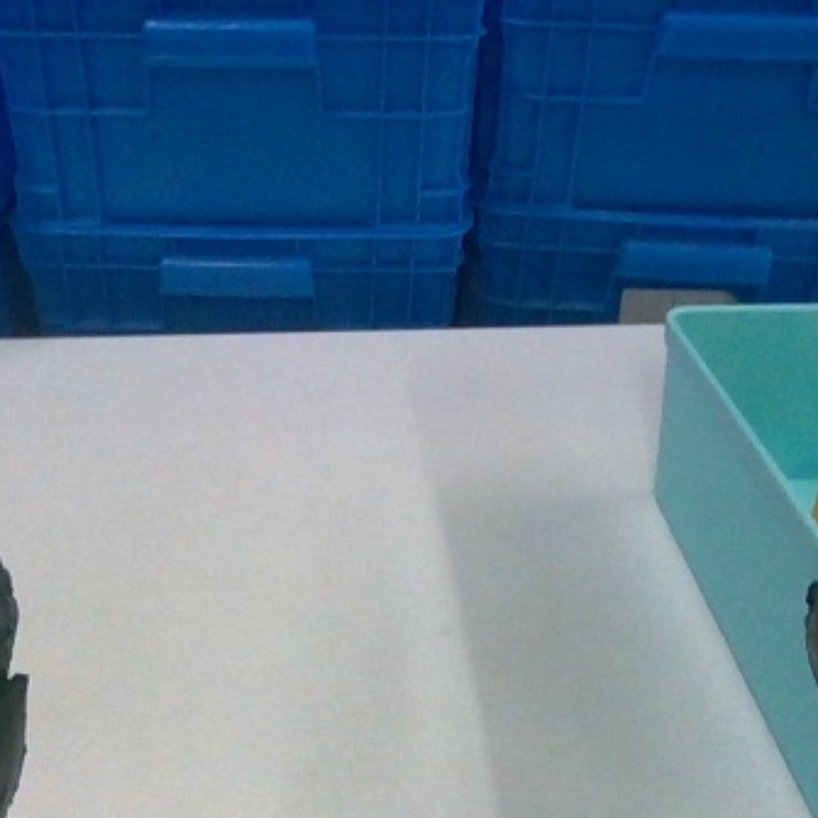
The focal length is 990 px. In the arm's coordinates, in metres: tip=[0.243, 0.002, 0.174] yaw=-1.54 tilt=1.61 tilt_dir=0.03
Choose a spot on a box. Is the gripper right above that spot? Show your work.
Box: at (733, 472)
Going straight down, the gripper lands: below the picture
Gap right in the picture ≈ 0.145 m
Gap up in the picture ≈ 0.239 m
Picture right, in the arm's axes = (cos(yaw), sin(yaw)) = (cos(-1.54), sin(-1.54)) = (0.031, -1.000)
Picture up, in the arm's axes = (-sin(yaw), cos(yaw)) = (1.000, 0.031)
Move = gap right * picture right + gap up * picture up = 0.145 * (0.031, -1.000) + 0.239 * (1.000, 0.031) = (0.243, -0.138) m
Target = tip + move = (0.243, 0.002) + (0.243, -0.138) = (0.486, -0.136) m
Length of the move = sqrt(0.243^2 + (-0.138)^2) = 0.279 m
Lined up (within 0.02 m)? 0.279 >= 0.02, so no
